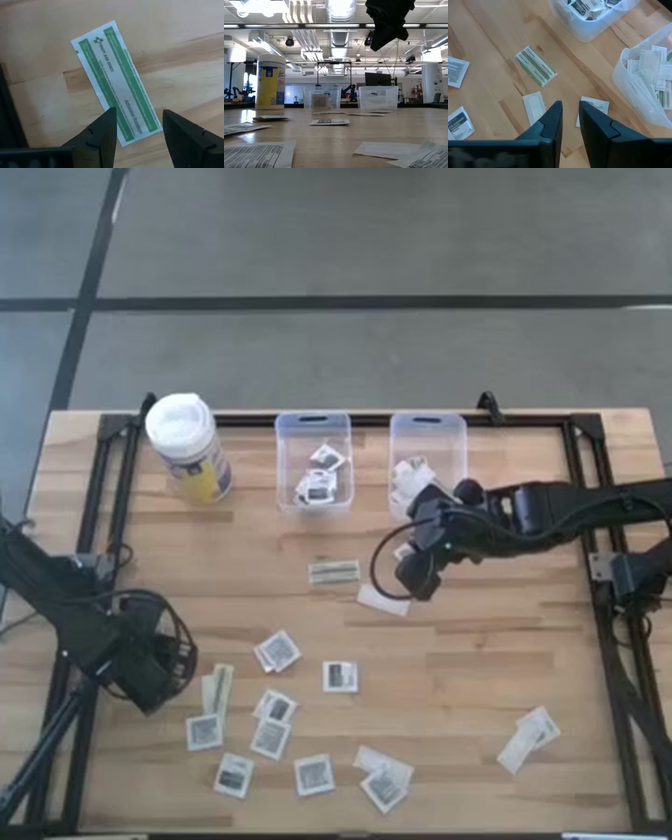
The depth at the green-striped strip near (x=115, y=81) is 12.2 centimeters.
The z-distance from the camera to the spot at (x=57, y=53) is 12.5 centimeters.
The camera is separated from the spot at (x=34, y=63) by 12.8 centimeters.
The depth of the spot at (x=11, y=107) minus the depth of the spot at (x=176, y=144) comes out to 5.1 centimeters.
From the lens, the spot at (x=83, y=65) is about 12.3 centimeters away.
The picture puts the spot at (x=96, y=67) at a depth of 12.2 centimeters.
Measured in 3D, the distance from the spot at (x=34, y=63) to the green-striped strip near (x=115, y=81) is 6.3 centimeters.
